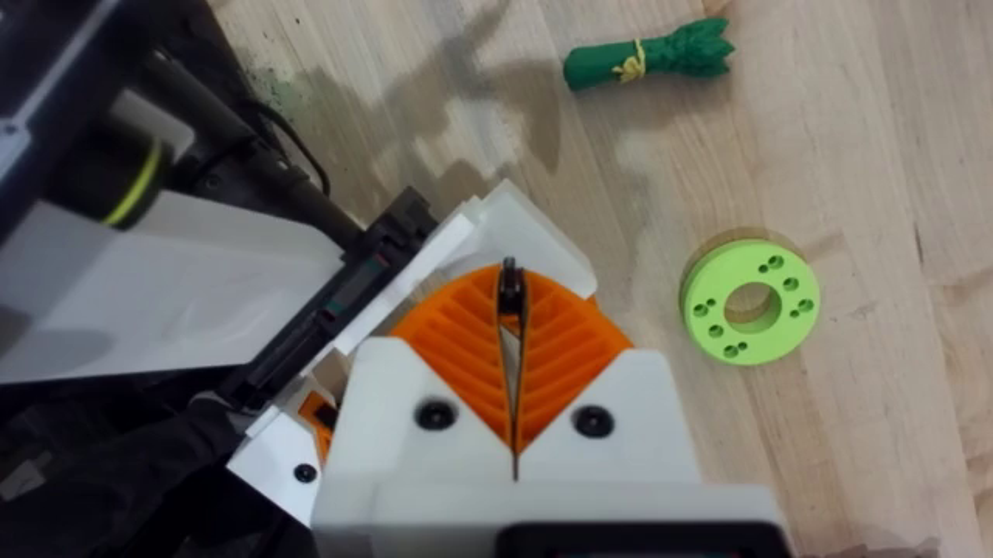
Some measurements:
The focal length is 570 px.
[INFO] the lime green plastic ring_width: 9.2 centimeters
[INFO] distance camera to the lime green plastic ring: 38.8 centimeters
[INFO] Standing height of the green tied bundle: 2.6 centimeters
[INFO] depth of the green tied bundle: 33.9 centimeters
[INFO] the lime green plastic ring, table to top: 2.2 centimeters
